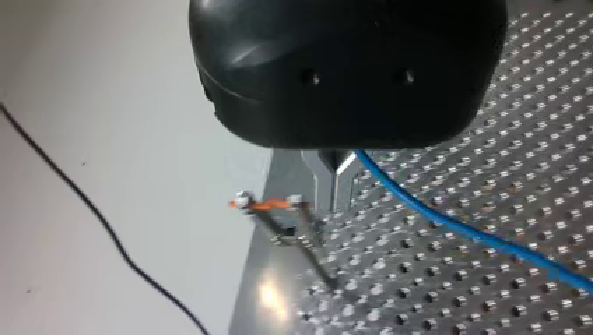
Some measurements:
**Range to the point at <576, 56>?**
Depth: 15.2 inches.

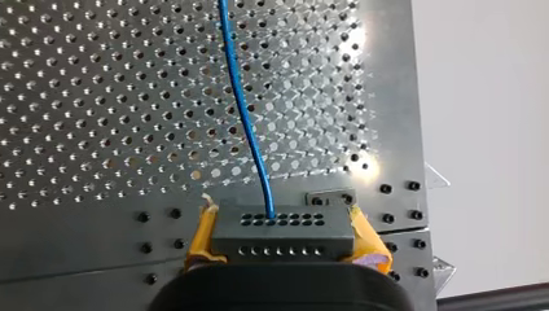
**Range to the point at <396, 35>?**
Depth: 15.5 inches.

